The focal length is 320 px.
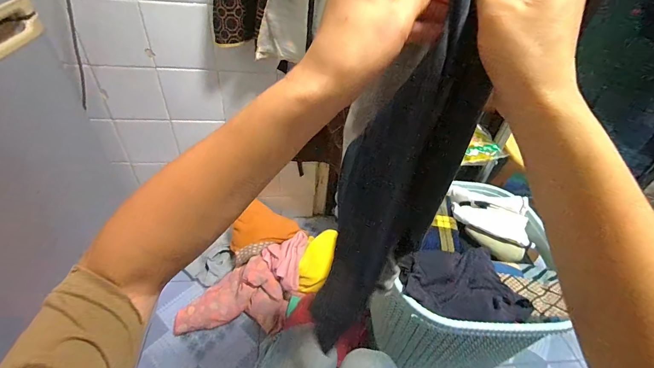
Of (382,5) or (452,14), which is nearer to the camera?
(382,5)

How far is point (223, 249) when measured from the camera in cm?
101.2

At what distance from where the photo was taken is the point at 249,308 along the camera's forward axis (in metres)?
0.885

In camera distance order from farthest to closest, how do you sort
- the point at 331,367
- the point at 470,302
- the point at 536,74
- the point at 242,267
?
the point at 242,267 > the point at 470,302 > the point at 331,367 > the point at 536,74

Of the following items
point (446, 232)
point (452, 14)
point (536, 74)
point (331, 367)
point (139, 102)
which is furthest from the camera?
point (139, 102)

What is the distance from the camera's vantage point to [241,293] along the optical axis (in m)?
0.909

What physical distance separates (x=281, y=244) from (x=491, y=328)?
59.2cm

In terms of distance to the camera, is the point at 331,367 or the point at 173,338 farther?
the point at 173,338

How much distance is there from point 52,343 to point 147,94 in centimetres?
78.6

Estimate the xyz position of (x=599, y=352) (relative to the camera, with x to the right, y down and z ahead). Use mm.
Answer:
(173, 107, 203)

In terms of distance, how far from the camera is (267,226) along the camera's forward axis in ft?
3.539

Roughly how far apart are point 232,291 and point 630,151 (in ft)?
4.946

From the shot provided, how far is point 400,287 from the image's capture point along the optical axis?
61.9 centimetres

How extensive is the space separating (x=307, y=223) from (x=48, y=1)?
34.70 inches

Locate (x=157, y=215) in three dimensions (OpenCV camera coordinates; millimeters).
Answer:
(-124, 23, 234)

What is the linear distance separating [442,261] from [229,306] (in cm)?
59.3

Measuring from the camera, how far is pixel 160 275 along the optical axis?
0.258m

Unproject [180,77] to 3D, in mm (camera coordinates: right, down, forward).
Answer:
(-377, -275, 824)

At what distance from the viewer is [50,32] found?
64.1cm

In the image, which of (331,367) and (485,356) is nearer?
(331,367)

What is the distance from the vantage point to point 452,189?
2.839 feet

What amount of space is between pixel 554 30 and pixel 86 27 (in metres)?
0.874

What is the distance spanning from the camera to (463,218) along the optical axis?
2.570 ft
